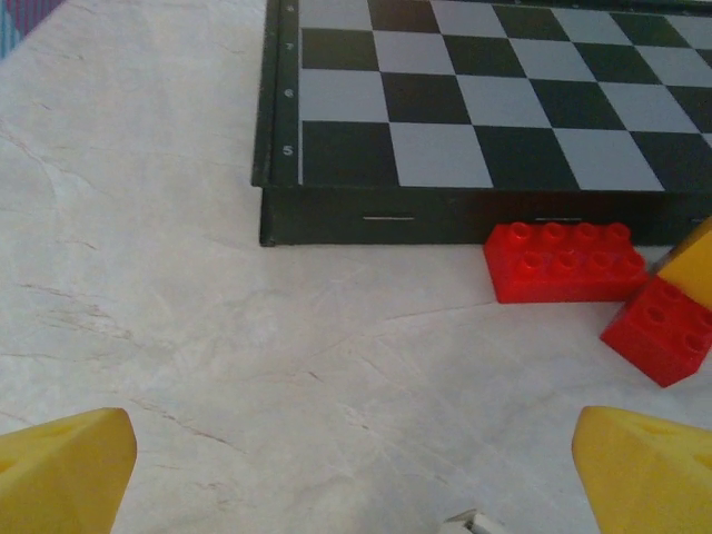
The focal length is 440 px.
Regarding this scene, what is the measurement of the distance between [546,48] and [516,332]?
0.171 meters

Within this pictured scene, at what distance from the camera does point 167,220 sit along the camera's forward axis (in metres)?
0.209

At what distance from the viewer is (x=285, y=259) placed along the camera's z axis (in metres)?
0.203

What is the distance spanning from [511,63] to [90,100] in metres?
0.240

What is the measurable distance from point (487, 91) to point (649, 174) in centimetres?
8.4

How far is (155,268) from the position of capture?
0.194 m

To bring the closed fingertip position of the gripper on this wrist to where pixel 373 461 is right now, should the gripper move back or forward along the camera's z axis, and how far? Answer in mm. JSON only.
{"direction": "forward", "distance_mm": 65}

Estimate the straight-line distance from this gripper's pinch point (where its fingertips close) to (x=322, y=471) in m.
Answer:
0.072

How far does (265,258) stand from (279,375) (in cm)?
5.7

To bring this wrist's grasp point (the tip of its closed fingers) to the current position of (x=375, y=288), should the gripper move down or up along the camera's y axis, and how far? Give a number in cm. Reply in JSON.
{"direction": "up", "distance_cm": 2.6}

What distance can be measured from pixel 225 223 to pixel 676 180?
0.688 feet

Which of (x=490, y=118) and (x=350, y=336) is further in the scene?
(x=490, y=118)

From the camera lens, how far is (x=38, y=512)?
0.219 feet

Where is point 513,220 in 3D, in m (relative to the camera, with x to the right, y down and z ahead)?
(0.075, -0.022, 0.200)

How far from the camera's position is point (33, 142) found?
23.0cm

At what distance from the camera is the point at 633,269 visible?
19.0 centimetres

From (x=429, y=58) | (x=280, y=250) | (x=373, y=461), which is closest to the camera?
(x=373, y=461)

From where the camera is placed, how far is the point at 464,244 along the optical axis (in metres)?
0.216

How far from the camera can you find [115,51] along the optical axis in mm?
280

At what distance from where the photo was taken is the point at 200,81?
0.271m

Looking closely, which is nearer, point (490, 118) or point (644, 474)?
point (644, 474)

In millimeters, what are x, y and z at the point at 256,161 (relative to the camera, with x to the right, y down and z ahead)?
(-38, -43, 177)

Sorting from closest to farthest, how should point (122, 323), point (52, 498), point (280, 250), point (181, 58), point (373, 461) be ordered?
point (52, 498)
point (373, 461)
point (122, 323)
point (280, 250)
point (181, 58)

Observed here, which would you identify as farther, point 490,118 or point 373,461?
point 490,118

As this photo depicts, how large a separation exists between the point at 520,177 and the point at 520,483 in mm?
122

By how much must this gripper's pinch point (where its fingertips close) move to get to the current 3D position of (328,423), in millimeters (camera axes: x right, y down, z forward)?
(-9, 23, 71)

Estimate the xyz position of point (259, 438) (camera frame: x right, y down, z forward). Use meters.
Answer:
(-0.033, 0.062, 0.159)
